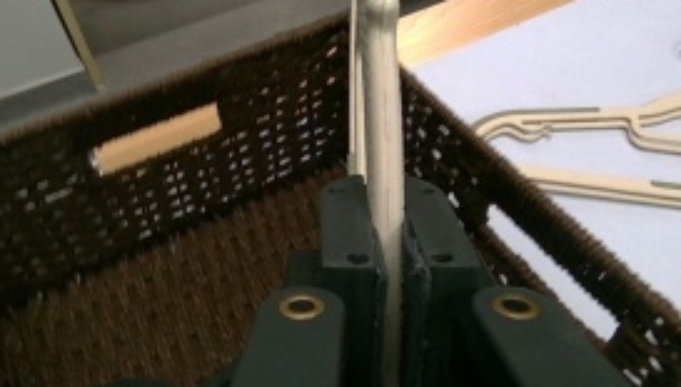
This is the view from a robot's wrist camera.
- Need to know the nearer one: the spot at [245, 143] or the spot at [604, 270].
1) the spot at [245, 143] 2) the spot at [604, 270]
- 2)
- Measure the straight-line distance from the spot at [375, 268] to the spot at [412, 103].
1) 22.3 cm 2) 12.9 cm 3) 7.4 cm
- 1)
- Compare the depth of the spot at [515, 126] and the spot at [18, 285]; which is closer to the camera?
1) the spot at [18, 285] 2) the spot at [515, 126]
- 1)
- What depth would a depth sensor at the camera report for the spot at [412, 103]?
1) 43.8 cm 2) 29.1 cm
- 2)
